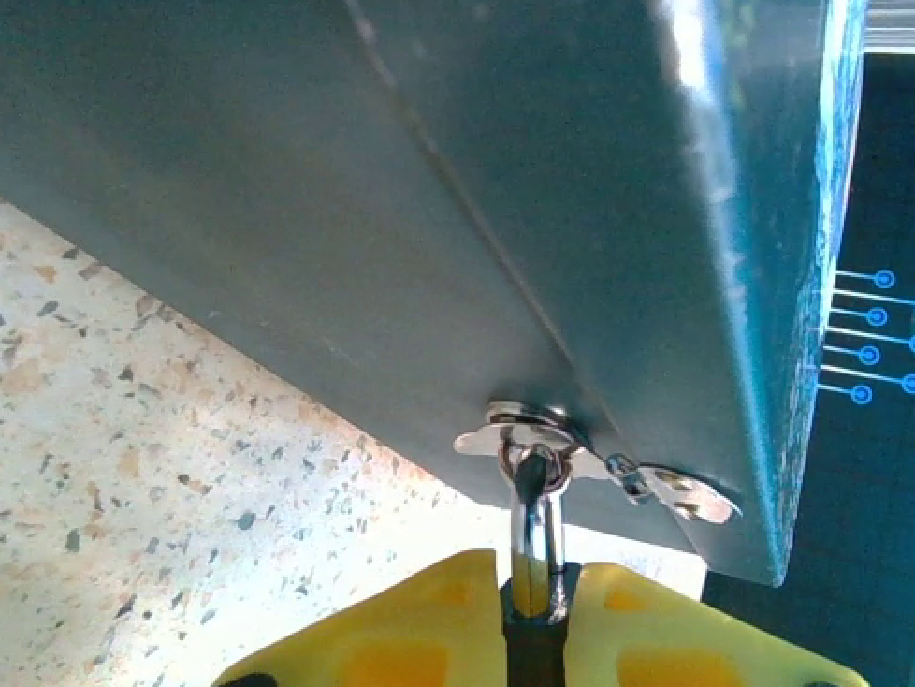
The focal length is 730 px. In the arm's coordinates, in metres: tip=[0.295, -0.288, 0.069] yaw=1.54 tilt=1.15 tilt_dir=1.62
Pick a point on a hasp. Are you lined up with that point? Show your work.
Hasp: at (532, 440)
Where the gripper would land if lowered straight down: (211, 488)
Gap right in the image ~ 0.008 m
Gap up in the image ~ 0.018 m
Image right, in the arm's axes = (cos(yaw), sin(yaw)) = (cos(1.54), sin(1.54)) = (0.031, 1.000)
Image up, in the arm's axes = (-sin(yaw), cos(yaw)) = (-1.000, 0.031)
Move = gap right * image right + gap up * image up = 0.008 * (0.031, 1.000) + 0.018 * (-1.000, 0.031) = (-0.018, 0.009) m
Goal = tip + move = (0.295, -0.288) + (-0.018, 0.009) = (0.277, -0.279) m
Length of the move = sqrt((-0.018)**2 + 0.009**2) = 0.02012 m
Lined up (within 0.02 m)? 0.02012 >= 0.02, so no
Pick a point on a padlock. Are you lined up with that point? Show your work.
Padlock: at (534, 540)
Where the gripper would land if lowered straight down: (211, 488)
Gap right in the image ~ -0.004 m
Gap up in the image ~ 0.014 m, ignoring height (the point only appears below the landing spot because of the viewpoint)
Image right, in the arm's axes = (cos(yaw), sin(yaw)) = (cos(1.54), sin(1.54)) = (0.031, 1.000)
Image up, in the arm's axes = (-sin(yaw), cos(yaw)) = (-1.000, 0.031)
Move = gap right * image right + gap up * image up = -0.004 * (0.031, 1.000) + 0.014 * (-1.000, 0.031) = (-0.014, -0.004) m
Goal = tip + move = (0.295, -0.288) + (-0.014, -0.004) = (0.281, -0.292) m
Length of the move = sqrt((-0.014)**2 + (-0.004)**2) = 0.015 m
Lined up (within 0.02 m)? 0.015 < 0.02, so yes
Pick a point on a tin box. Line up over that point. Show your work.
Tin box: at (491, 128)
Where the gripper would land if lowered straight down: (211, 488)
Gap right in the image ~ -0.021 m, ignoring height (the point only appears right of the landing spot because of the viewpoint)
Gap up in the image ~ 0.061 m
Image right, in the arm's axes = (cos(yaw), sin(yaw)) = (cos(1.54), sin(1.54)) = (0.031, 1.000)
Image up, in the arm's axes = (-sin(yaw), cos(yaw)) = (-1.000, 0.031)
Move = gap right * image right + gap up * image up = -0.021 * (0.031, 1.000) + 0.061 * (-1.000, 0.031) = (-0.062, -0.019) m
Goal = tip + move = (0.295, -0.288) + (-0.062, -0.019) = (0.233, -0.307) m
Length of the move = sqrt((-0.062)**2 + (-0.019)**2) = 0.065 m
Lined up already (within 0.02 m)? 0.065 >= 0.02, so no
